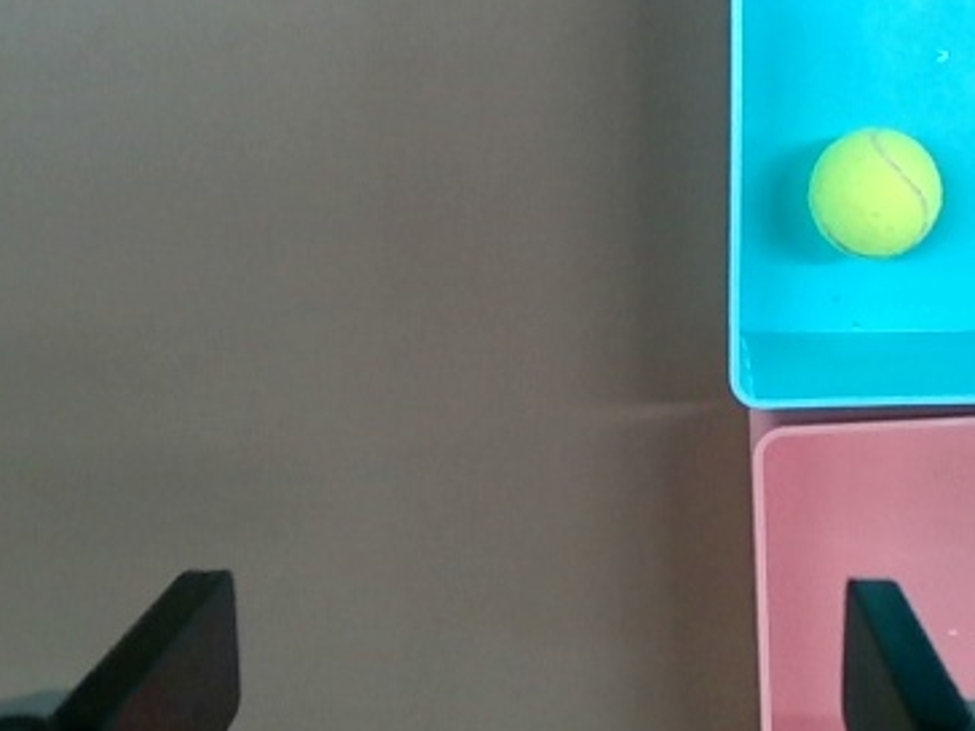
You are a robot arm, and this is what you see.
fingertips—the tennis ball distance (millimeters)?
371 mm
